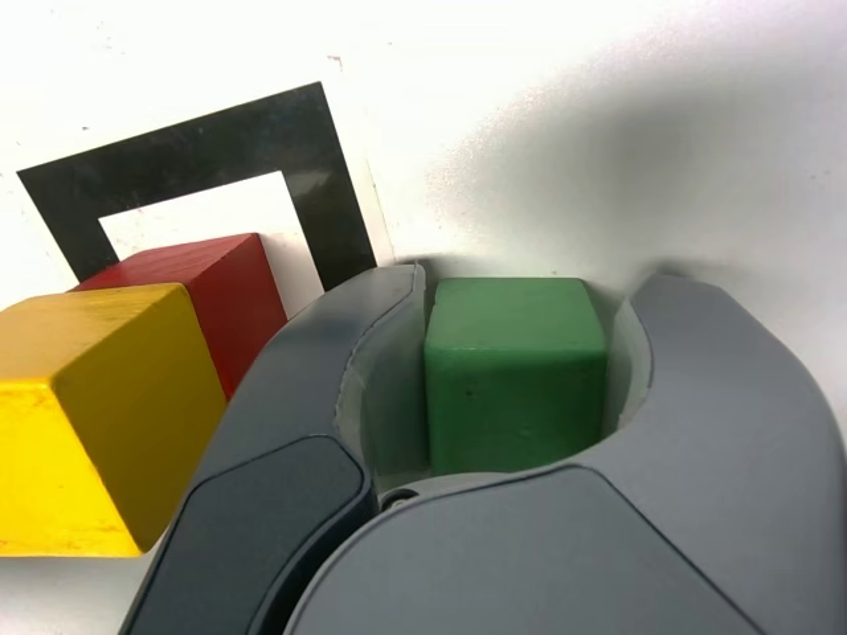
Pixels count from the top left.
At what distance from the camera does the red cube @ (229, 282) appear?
roughly 0.132 metres
